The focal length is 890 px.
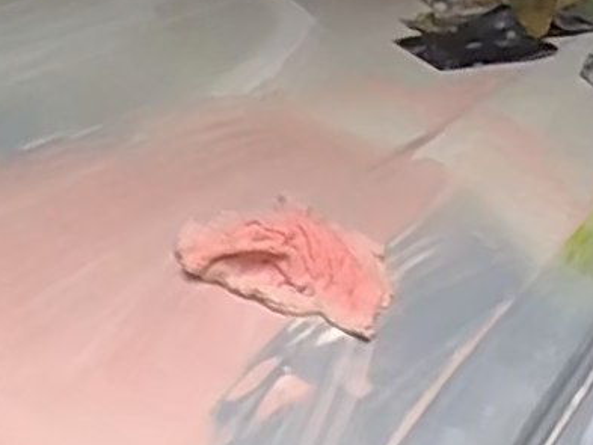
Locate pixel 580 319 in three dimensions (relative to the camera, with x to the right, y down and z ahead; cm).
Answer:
(16.7, 5.7, 53.2)

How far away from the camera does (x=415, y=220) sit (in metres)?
0.64

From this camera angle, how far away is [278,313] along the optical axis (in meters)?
0.53

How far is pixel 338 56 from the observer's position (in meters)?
0.96

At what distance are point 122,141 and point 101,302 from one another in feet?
0.79

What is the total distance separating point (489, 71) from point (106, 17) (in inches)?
19.04

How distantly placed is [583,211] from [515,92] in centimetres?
16.2

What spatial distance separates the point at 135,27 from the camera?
1.06 metres

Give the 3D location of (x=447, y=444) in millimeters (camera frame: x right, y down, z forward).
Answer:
(73, 107, 434)

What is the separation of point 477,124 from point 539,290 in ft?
0.83

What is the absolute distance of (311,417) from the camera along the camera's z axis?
1.553 ft

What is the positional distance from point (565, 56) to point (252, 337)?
0.59 metres

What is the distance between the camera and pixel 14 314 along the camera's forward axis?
0.54 m

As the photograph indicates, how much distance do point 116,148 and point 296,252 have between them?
274 mm

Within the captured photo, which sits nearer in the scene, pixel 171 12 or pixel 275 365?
pixel 275 365

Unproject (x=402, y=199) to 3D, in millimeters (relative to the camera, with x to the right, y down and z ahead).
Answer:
(80, -17, 675)

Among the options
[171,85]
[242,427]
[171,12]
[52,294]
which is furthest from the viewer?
[171,12]

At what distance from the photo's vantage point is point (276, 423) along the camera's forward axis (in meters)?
0.47

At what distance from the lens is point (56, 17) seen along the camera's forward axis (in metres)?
1.08

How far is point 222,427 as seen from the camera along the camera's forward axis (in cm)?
45.9

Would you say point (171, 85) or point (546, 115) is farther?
point (171, 85)

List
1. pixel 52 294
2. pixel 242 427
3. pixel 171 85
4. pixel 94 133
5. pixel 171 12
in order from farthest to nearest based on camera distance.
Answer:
pixel 171 12, pixel 171 85, pixel 94 133, pixel 52 294, pixel 242 427

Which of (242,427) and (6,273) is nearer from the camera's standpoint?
(242,427)
